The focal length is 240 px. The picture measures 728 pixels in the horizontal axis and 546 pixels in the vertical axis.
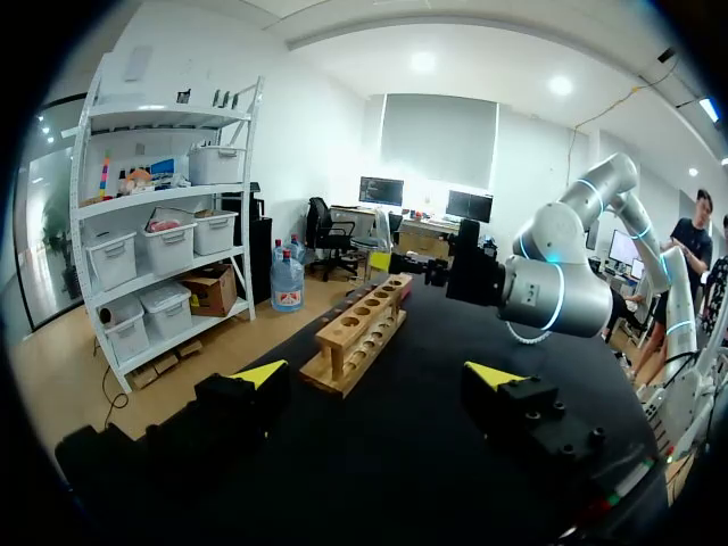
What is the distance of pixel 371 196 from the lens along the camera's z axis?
295.9cm

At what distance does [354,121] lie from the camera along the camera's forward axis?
2.672 metres

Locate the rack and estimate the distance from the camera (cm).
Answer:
(362, 330), 27.5 cm

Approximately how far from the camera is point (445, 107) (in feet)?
7.513

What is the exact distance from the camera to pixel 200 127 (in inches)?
44.34

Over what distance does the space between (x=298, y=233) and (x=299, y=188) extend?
51.0cm

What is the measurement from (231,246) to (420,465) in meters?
1.532

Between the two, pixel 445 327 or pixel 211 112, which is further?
pixel 211 112

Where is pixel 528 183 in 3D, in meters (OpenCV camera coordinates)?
(1.755, -1.078, 2.182)

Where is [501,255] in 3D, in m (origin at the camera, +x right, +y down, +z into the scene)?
(1.515, -0.271, 2.596)

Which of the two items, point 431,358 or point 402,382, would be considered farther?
point 431,358

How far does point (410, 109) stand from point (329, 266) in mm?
2246

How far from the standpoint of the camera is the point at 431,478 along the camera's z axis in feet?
0.540

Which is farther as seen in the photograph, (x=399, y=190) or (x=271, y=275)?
(x=399, y=190)

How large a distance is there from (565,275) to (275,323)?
1.757 metres

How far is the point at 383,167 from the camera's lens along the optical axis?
294.0 centimetres

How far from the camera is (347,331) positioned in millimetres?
260

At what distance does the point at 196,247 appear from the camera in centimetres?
114.7
